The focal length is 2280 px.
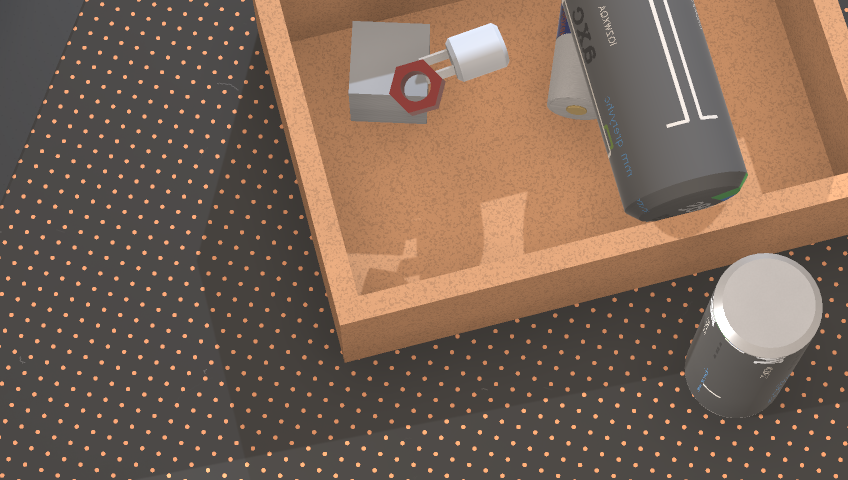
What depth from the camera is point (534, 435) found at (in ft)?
4.001

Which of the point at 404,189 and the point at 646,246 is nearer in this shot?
the point at 646,246

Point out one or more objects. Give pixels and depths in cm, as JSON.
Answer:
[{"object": "can", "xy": [752, 334], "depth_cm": 109.8}, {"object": "block", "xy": [380, 66], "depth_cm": 123.5}]

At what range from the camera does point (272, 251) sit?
125.1 centimetres

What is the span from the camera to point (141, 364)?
1231 mm

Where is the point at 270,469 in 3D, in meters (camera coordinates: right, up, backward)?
(-0.082, -0.122, -1.214)

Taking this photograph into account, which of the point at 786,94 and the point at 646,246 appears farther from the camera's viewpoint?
the point at 786,94

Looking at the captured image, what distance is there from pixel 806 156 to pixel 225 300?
33.0 centimetres

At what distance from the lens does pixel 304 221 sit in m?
1.256

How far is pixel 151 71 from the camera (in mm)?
1283

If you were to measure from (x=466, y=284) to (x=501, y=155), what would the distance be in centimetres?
12.2

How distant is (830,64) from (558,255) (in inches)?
7.21

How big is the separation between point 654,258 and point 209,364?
0.246 meters

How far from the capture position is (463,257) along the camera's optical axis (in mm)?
1247

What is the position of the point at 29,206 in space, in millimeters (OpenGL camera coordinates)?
(-217, 18, -1258)

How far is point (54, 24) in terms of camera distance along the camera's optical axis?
6.673 feet

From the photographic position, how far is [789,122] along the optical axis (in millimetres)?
1271

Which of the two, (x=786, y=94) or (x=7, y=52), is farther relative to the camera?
(x=7, y=52)
